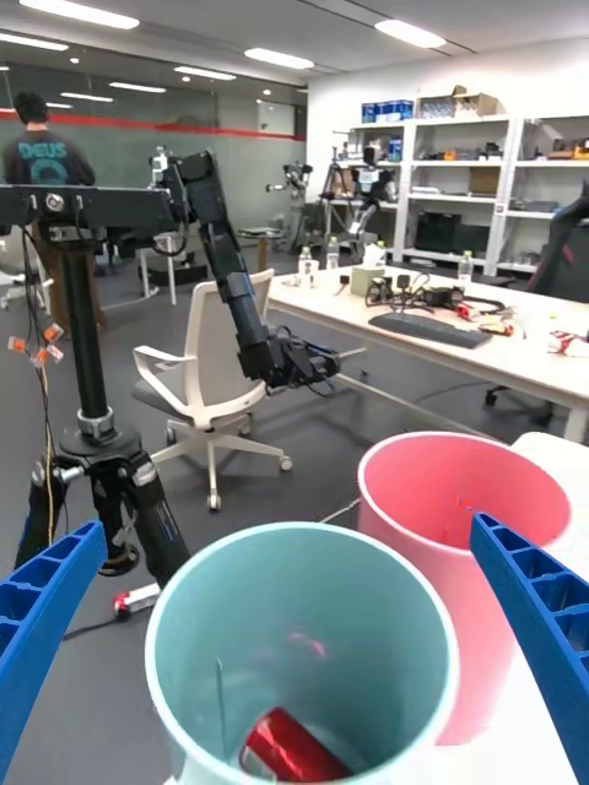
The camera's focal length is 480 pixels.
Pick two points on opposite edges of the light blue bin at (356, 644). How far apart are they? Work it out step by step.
True size ≈ 15.8 cm
Edges: (146, 653), (457, 653)
Size in pixels = 457 − 146 = 311 px
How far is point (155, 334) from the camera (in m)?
4.14
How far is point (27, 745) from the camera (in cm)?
115.7
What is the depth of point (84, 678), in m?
1.31
